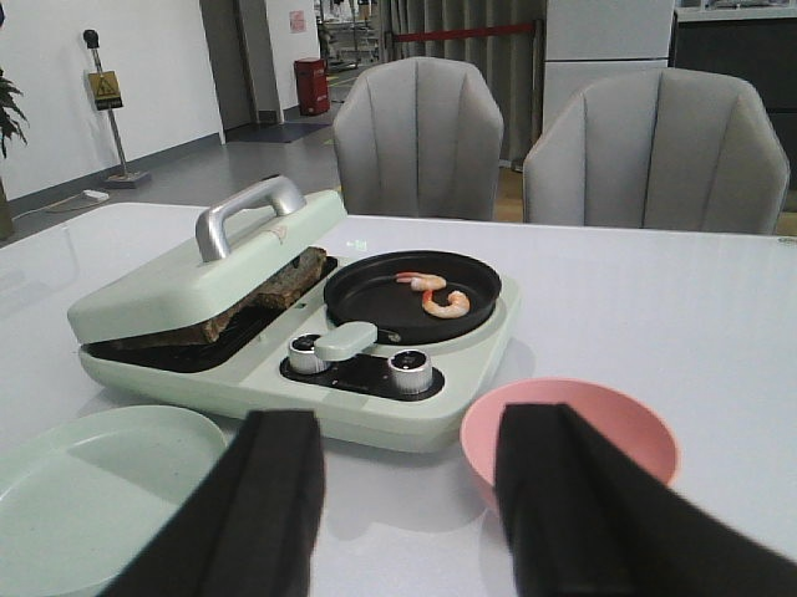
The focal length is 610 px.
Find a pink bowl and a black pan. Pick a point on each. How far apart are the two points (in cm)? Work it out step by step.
Pink bowl: at (638, 432), depth ≈ 43.0 cm
Black pan: at (364, 292), depth ≈ 60.5 cm
Offset across the image ≈ 22.1 cm
Depth offset = 60.5 - 43.0 = 17.5 cm
Distance = √(offset across the image² + depth offset²) = √(22.1² + 17.5²) = 28.2 cm
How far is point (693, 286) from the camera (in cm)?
70.9
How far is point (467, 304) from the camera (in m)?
0.56
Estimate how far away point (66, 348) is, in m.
0.66
